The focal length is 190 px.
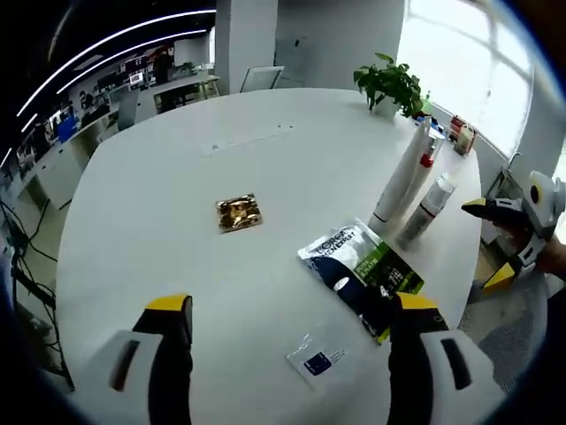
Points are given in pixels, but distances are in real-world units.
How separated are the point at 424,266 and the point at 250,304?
0.863ft

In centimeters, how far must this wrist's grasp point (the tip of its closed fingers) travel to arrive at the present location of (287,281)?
9.3

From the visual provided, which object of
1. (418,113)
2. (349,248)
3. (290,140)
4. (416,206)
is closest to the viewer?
(349,248)

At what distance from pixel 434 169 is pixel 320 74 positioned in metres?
2.75

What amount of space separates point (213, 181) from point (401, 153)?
0.53m

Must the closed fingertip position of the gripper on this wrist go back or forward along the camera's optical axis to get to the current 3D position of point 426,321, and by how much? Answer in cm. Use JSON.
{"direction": "back", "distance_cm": 6.6}

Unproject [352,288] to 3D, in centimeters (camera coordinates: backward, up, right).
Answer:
(-20.3, -9.2, 7.9)

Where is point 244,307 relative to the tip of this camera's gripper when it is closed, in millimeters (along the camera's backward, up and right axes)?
(-61, -56, -44)

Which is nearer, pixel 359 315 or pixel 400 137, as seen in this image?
pixel 359 315

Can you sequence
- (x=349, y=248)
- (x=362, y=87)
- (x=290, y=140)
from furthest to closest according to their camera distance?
(x=362, y=87) → (x=290, y=140) → (x=349, y=248)

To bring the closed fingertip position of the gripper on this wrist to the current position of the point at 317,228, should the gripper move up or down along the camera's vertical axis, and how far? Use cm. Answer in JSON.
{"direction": "up", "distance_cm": 2.6}

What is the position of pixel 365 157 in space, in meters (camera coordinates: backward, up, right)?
(-0.429, 0.139, 0.200)

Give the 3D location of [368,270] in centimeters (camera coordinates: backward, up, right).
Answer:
(-21.8, -7.6, 10.6)

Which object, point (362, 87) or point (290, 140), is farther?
point (362, 87)

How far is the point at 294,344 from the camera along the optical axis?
0.16 meters

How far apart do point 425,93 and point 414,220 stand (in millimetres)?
2404

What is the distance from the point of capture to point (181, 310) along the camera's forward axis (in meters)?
0.07

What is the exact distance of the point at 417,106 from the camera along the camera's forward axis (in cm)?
62.1

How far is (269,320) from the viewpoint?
6.99 inches

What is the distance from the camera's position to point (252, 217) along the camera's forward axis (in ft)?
0.90

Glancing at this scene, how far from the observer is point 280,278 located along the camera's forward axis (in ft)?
0.70

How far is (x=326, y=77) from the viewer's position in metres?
2.27

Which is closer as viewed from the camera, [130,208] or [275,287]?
[275,287]

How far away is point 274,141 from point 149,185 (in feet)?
1.03

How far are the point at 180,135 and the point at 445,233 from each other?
727 millimetres

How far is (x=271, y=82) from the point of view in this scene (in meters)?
1.13

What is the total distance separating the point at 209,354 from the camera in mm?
142
